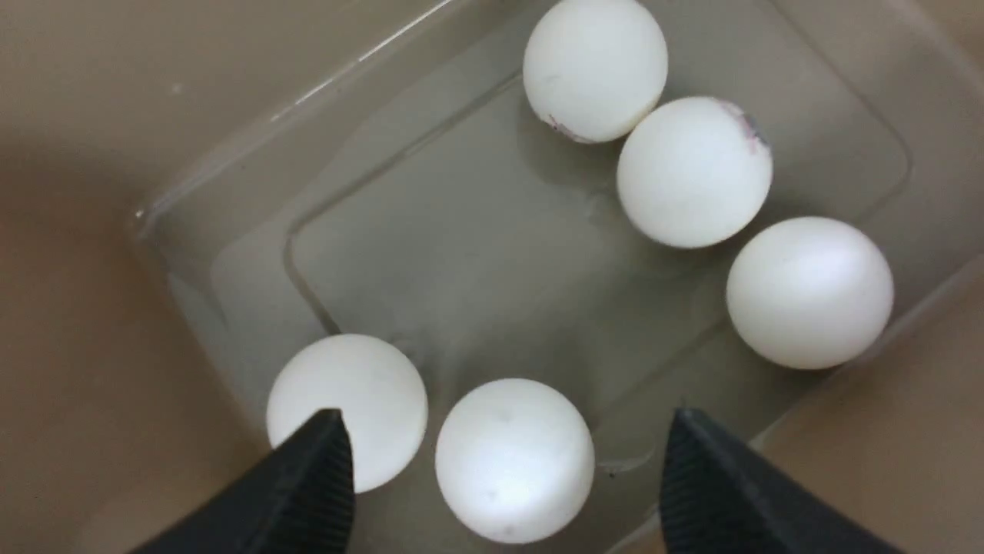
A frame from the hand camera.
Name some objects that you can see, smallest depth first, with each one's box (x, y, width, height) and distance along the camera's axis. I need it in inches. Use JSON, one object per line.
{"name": "white ball", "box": [435, 379, 160, 165], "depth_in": 6.0}
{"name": "white ball", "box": [267, 335, 160, 157], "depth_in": 6.4}
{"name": "white ball", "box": [726, 217, 168, 152], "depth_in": 6.6}
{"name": "white ball", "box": [617, 97, 156, 152], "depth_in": 6.7}
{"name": "white ball", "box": [523, 0, 145, 143], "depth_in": 7.1}

